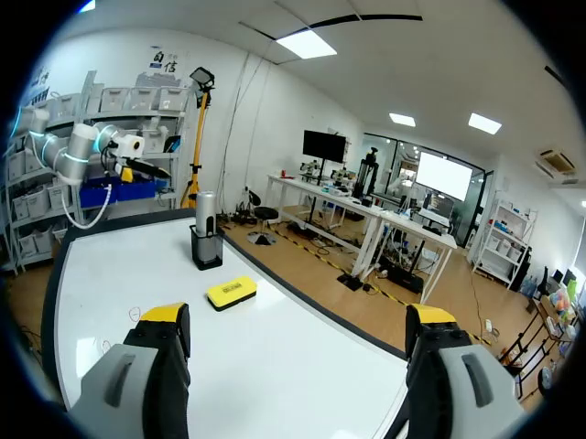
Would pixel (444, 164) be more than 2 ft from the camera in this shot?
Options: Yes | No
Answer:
Yes
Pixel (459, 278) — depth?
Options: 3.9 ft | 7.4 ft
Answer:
7.4 ft
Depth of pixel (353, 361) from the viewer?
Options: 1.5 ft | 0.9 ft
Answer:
0.9 ft
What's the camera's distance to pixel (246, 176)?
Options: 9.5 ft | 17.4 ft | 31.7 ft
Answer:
9.5 ft
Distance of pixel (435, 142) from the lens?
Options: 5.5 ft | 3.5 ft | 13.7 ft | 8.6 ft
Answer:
13.7 ft
